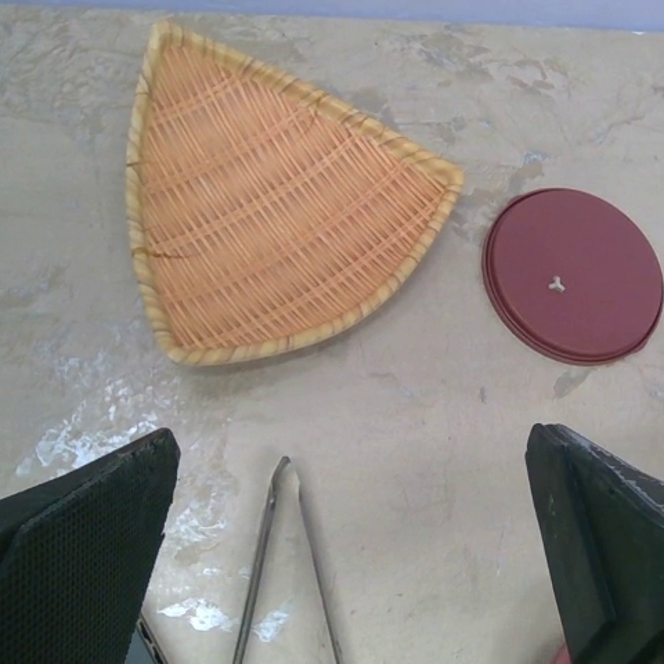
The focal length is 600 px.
- To protect a centred gripper from the lid, on which side should a bumper pad go, right or left?
- right
- If the photo were rotated a quarter turn clockwise, would the lid end up nearer the bottom or top?
- bottom
